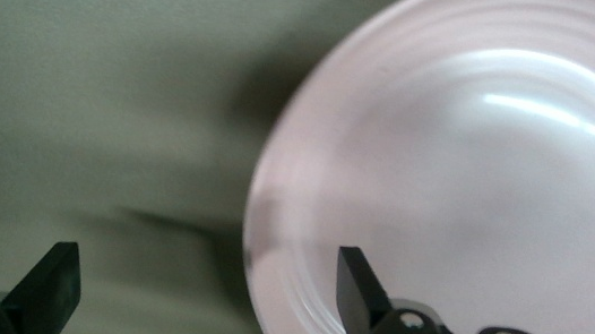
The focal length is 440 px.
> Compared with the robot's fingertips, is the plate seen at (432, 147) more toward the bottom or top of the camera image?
top
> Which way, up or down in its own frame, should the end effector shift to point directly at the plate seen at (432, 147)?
up
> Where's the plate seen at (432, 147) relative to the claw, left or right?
right
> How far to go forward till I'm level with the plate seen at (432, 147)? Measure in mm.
14
